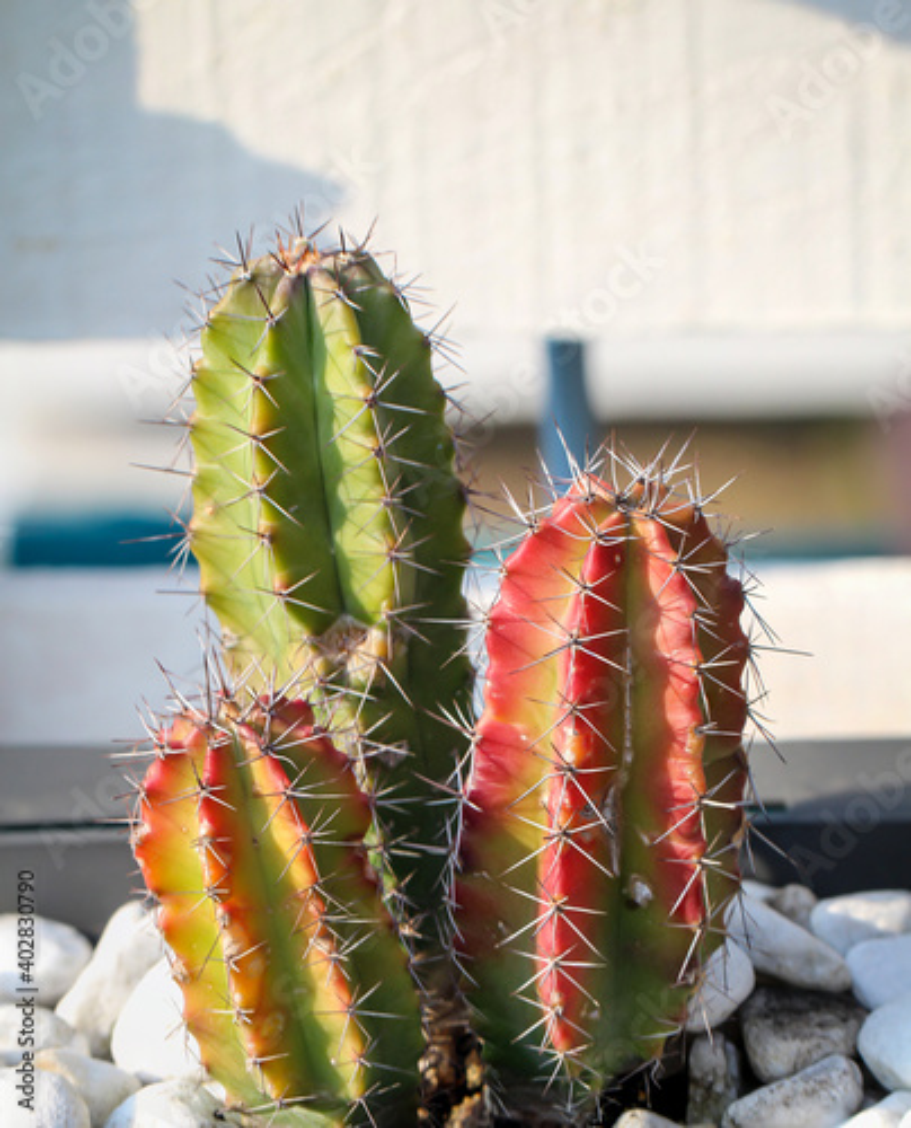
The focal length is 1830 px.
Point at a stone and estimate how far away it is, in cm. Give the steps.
Position in the image: (111, 975)
Endpoints: (89, 1045), (145, 910)
Span in pixels = √((145 − 89)² + (1045 − 910)²) = 146 px
True span ≈ 3.1 cm
Distance = focal length × true span / span in pixels = 1830 × 3.1 / 146 = 38.9 cm
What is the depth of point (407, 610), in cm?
33.0
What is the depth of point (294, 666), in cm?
33.3
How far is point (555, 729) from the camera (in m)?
0.300
